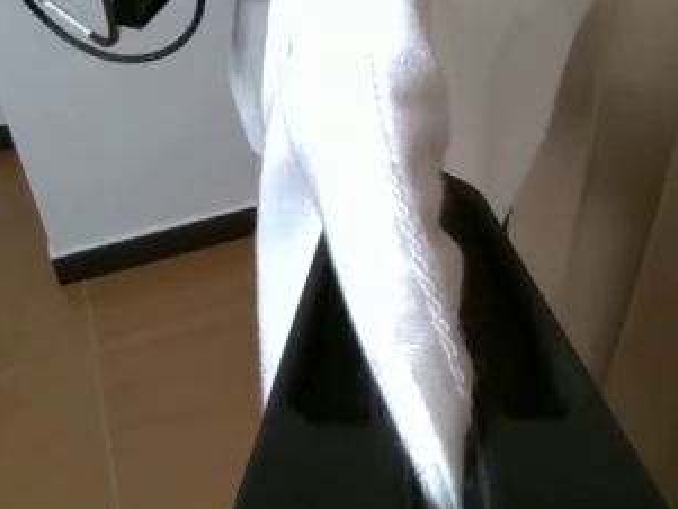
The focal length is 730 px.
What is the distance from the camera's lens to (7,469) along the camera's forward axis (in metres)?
1.514

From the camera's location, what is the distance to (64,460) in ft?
5.020

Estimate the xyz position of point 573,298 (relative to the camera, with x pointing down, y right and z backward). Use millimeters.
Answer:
(70, 374, -1150)

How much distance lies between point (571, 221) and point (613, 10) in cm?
33.4

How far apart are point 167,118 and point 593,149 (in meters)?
1.160

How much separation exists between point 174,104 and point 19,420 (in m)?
0.819

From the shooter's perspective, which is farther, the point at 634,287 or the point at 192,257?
the point at 192,257

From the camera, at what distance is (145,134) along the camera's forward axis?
1820mm

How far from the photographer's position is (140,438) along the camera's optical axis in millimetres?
1571

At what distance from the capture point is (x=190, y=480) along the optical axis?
4.878 ft

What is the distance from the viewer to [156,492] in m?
1.465

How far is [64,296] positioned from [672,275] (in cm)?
155.5

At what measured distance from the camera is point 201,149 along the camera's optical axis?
6.238 feet

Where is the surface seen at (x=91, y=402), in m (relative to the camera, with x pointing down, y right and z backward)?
(0.333, -0.558, -1.654)

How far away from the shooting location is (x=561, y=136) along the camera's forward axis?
1.022 m

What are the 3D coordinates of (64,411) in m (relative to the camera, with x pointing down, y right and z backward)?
(0.349, -0.611, -1.632)

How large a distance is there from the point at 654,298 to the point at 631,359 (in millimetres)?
130

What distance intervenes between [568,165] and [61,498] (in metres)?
1.155

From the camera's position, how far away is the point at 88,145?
1.786 m
